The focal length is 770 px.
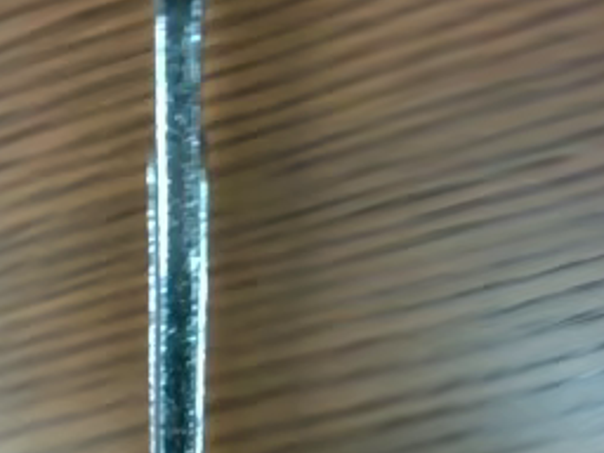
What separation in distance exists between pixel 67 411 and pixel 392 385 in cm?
3.8

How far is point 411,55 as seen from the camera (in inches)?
3.20

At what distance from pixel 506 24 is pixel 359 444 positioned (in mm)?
49

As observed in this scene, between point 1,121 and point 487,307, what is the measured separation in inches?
2.24

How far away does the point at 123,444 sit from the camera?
88 mm

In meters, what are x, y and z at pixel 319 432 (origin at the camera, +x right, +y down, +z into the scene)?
(0.002, 0.025, 0.092)

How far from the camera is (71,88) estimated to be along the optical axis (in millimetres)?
76

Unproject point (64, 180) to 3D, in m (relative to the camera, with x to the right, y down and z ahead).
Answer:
(-0.025, -0.005, 0.078)

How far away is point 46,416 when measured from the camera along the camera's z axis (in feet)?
0.280

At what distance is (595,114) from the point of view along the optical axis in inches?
3.40

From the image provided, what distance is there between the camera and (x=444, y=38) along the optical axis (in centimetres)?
8.1

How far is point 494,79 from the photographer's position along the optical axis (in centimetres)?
8.4

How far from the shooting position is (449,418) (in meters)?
0.094

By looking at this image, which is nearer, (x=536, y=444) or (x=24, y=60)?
(x=24, y=60)

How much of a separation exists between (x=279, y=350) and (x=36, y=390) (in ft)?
0.094

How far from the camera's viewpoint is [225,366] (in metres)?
0.087

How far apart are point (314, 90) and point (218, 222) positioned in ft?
0.055

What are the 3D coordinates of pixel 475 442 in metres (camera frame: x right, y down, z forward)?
(0.021, 0.026, 0.095)

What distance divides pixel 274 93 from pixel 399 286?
26 mm
